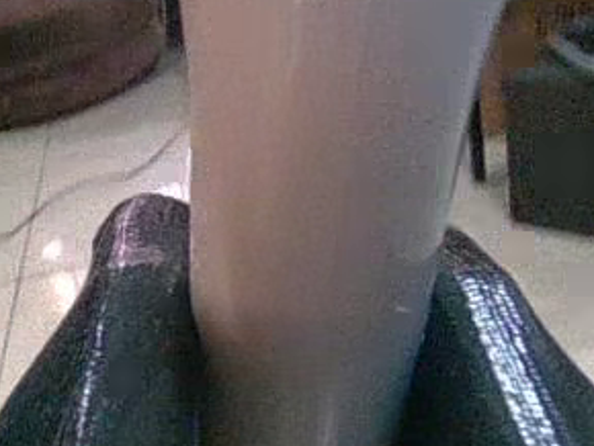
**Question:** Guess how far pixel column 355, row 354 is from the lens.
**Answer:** About 68 mm.

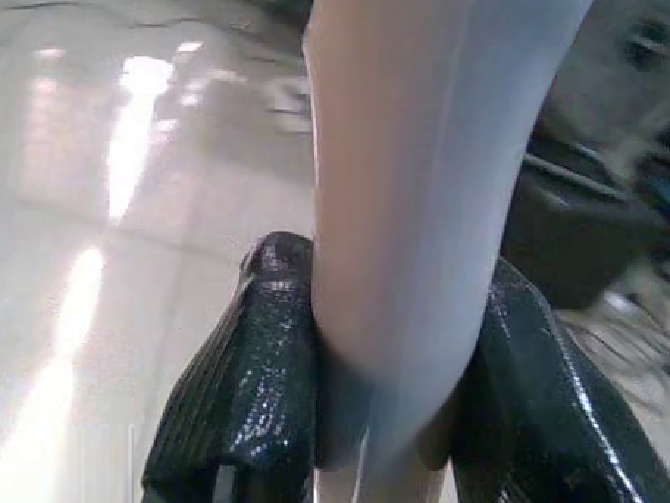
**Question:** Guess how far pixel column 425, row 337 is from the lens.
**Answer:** About 64 mm.

